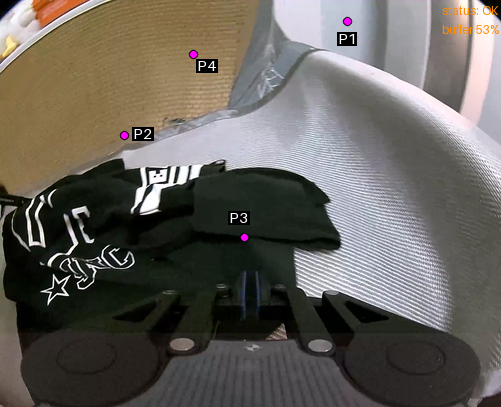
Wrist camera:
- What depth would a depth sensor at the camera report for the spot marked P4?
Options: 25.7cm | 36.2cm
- 36.2cm
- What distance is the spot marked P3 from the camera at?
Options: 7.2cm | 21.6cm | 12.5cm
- 21.6cm
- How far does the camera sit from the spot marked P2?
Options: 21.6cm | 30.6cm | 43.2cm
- 43.2cm
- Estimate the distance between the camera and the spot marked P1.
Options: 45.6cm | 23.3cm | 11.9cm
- 45.6cm
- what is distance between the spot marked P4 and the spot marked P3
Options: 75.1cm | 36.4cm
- 36.4cm
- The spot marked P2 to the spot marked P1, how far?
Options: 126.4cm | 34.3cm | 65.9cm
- 65.9cm
